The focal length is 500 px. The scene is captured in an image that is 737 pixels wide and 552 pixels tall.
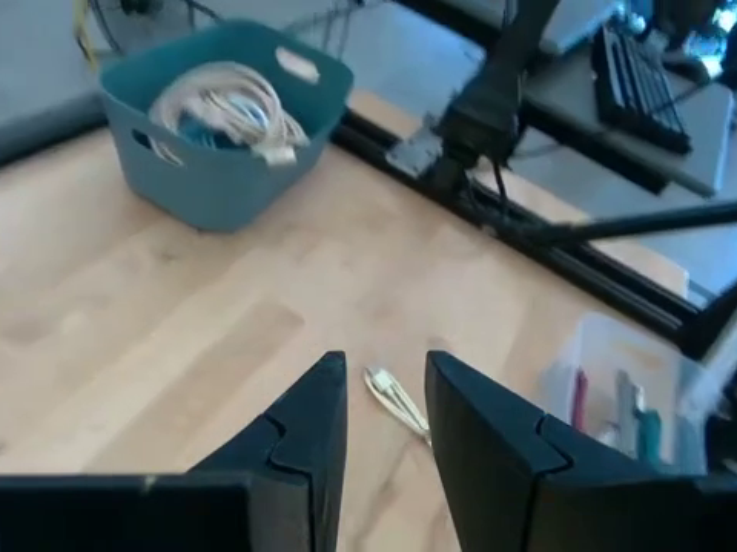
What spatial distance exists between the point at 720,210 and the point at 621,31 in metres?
0.80

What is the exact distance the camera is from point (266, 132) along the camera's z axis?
52.3 cm

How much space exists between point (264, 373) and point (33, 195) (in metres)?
0.31

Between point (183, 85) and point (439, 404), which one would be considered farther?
point (183, 85)

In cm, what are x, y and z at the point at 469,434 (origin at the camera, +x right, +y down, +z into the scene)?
(1.6, 2.5, 8.0)

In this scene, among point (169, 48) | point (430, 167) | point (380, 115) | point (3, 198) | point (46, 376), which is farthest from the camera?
point (380, 115)

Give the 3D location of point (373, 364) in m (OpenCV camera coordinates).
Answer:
(0.004, 0.084, 0.476)

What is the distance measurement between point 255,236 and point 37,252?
210mm

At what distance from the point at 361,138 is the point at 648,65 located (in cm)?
72.2

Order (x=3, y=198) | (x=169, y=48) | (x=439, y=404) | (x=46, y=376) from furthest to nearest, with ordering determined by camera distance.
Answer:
(x=169, y=48)
(x=3, y=198)
(x=46, y=376)
(x=439, y=404)

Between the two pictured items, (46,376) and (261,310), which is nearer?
(46,376)

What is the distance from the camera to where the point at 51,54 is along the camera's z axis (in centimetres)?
214.2

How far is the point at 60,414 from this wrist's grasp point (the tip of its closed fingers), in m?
0.35

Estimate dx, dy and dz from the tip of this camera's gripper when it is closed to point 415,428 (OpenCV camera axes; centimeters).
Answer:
(3.8, 11.5, 33.1)

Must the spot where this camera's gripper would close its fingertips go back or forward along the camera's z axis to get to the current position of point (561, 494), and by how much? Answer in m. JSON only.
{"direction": "back", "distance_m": 0.055}

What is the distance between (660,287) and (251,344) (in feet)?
1.79

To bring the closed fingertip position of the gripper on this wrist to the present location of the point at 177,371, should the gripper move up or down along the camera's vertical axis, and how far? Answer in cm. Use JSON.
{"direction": "down", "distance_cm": 6.1}

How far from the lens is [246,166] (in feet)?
1.50

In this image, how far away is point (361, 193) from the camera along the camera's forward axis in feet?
2.14

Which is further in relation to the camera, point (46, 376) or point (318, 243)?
point (318, 243)

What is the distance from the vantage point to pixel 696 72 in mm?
1175

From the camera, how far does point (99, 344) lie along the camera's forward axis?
40.2 centimetres

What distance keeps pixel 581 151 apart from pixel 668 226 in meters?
0.37

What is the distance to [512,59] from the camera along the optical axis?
22.79 inches

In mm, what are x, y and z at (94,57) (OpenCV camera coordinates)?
(-1266, -1011, 2211)

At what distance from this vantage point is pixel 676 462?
0.50m

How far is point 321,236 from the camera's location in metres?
0.57
